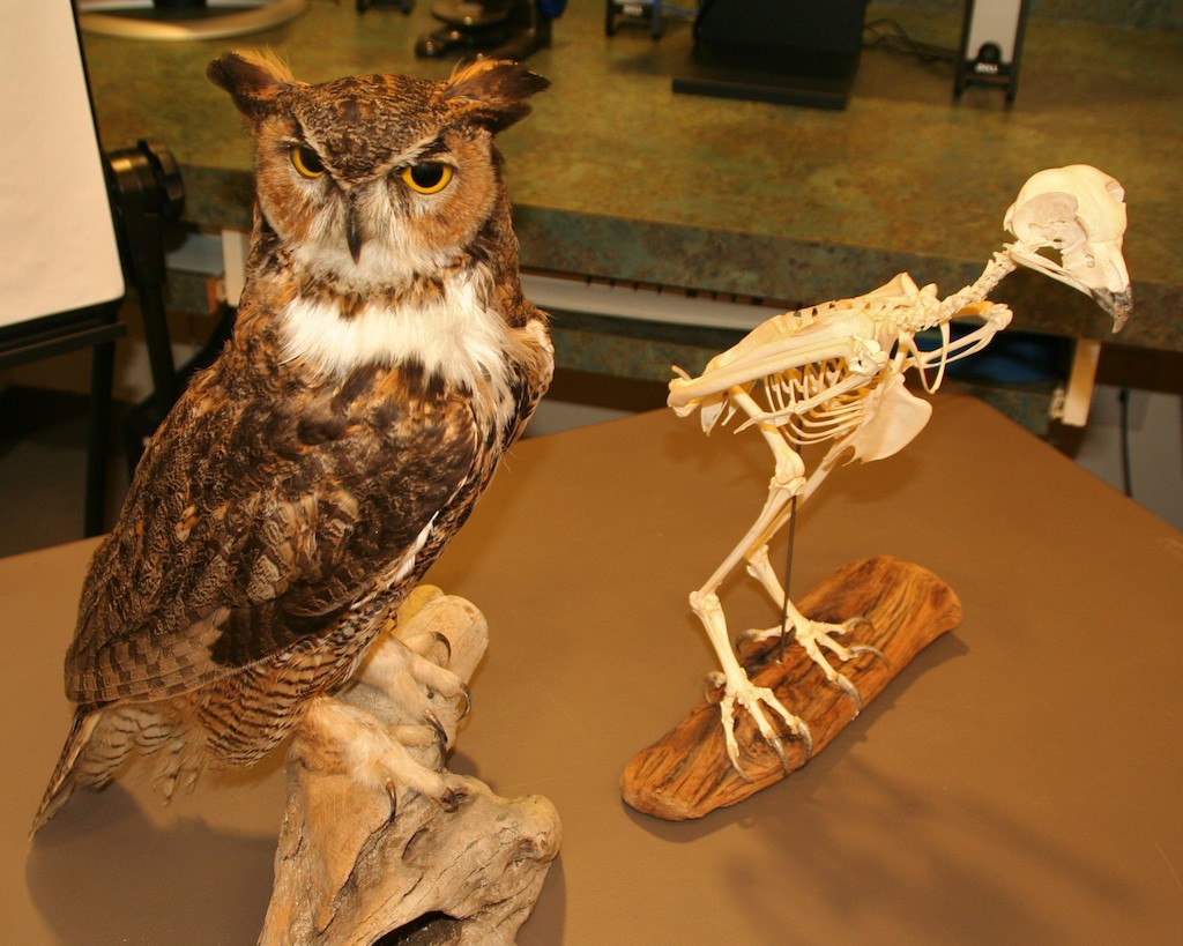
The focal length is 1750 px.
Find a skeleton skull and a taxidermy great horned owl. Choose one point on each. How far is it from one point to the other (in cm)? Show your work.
Skeleton skull: at (1074, 233), depth ≈ 105.7 cm
Taxidermy great horned owl: at (318, 432), depth ≈ 103.7 cm
Difference across the image ≈ 46.9 cm
Depth difference = 105.7 - 103.7 = 2.0 cm
Distance = sqrt(difference across the image^2 + depth difference^2) = sqrt(46.9^2 + 2.0^2) = 46.9 cm
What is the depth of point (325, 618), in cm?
107.2
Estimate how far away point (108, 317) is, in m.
1.495
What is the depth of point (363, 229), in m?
0.977
